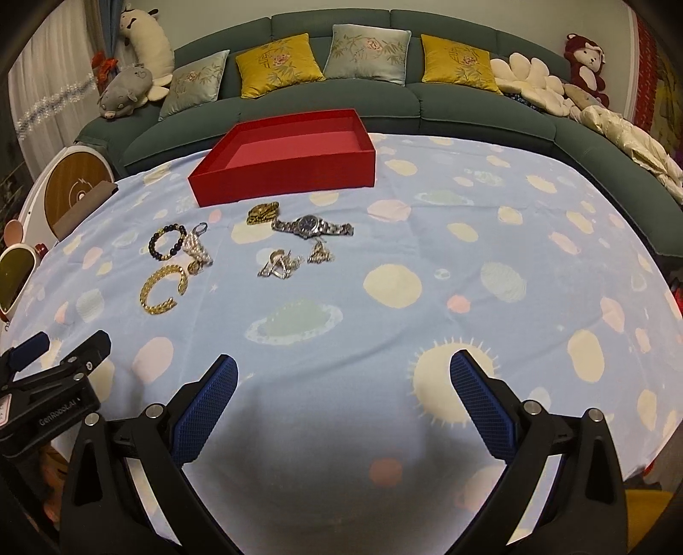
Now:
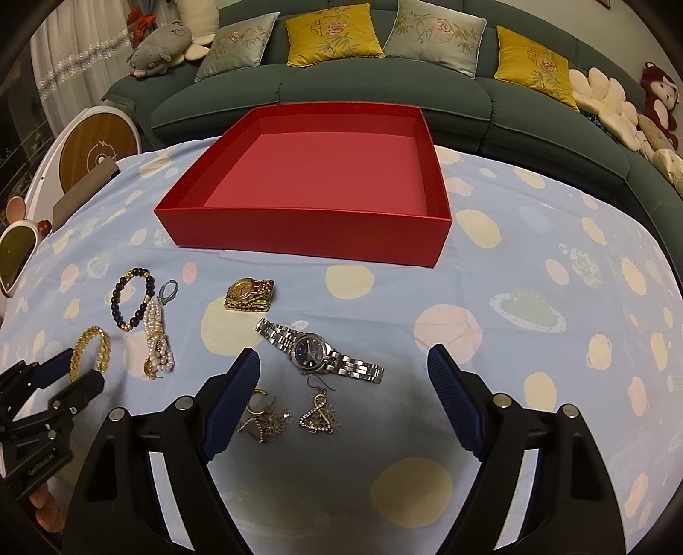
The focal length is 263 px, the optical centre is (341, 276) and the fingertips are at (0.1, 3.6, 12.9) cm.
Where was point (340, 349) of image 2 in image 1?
[325, 224]
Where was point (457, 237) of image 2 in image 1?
[386, 171]
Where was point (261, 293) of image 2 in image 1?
[272, 206]
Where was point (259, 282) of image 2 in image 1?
[269, 203]
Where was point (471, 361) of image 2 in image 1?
[407, 220]
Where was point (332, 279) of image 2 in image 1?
[313, 198]
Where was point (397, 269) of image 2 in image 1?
[351, 189]
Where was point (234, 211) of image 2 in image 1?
[248, 167]
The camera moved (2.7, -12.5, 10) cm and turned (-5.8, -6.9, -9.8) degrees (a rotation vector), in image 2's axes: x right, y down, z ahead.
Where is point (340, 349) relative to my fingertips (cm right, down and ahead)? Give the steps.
Same point in image 1: (325, 224)
Lens distortion: small
With the camera's turn undone = (325, 224) rotated by (5.8, 6.9, 9.8) degrees = (368, 196)
Parallax in y = 196 - 349 = -153 px
Pixels from centre = 196 - 276 = -80 px
Depth = (focal length * move down - pixels from centre * move ahead) / parallax = (263 * (-12.5) - (-80) * 10) / (-153) = (-3287.5 - (-800)) / (-153) = -2487.5 / (-153) = 16.3 cm
Right of the camera = (x - centre x) * depth / focal length = (340 - 341) * 16.3 / 263 = -0.1 cm
Down from the camera = (y - centre y) * depth / focal length = (349 - 276) * 16.3 / 263 = 4.5 cm
From the fingertips = (right, down, depth) - fingertips = (-0.1, 4.5, 16.3) - (0.1, 3.6, 12.9) = (-0.2, 0.9, 3.4) cm
Between the fingers? no
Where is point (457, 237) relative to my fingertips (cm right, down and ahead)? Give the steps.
Same point in image 1: (386, 171)
Lens distortion: too large to triangulate
Depth ≈ 21.1 cm
Right of the camera ≈ 10.0 cm
Down from the camera ≈ -3.5 cm
From the fingertips = (right, down, depth) - fingertips = (10.0, -3.5, 21.1) - (0.1, 3.6, 12.9) = (9.9, -7.1, 8.2) cm
Between the fingers? no
